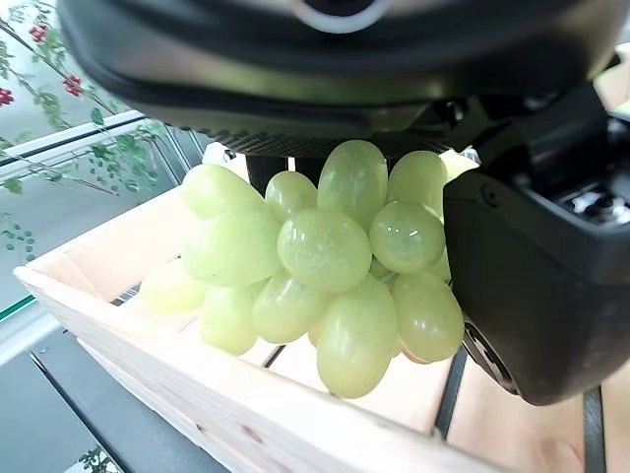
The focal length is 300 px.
[request] Camera distance of point (78, 389)? Answer in cm. Roughly is fine.
[reply] ~30 centimeters.
[request] Camera distance of point (132, 348)? Answer in cm. Roughly is fine.
[reply] ~12 centimeters.
[request] Camera distance of point (426, 151)? Answer in cm. Roughly is fine.
[reply] ~9 centimeters.
[request] Camera distance of point (287, 415)? Answer in cm. Roughly is fine.
[reply] ~7 centimeters.
[request] Camera distance of point (502, 33)? Answer in cm. Roughly is fine.
[reply] ~4 centimeters.
[request] Camera distance of point (487, 353)? Answer in cm. Roughly is fine.
[reply] ~8 centimeters.
[request] For the log: distance between point (287, 415) and point (487, 353)? Answer in cm. Roughly is fine.
[reply] ~6 centimeters.
[request] So how far is point (132, 348) from point (502, 33)? Answer in cm. Roughly is fine.
[reply] ~15 centimeters.
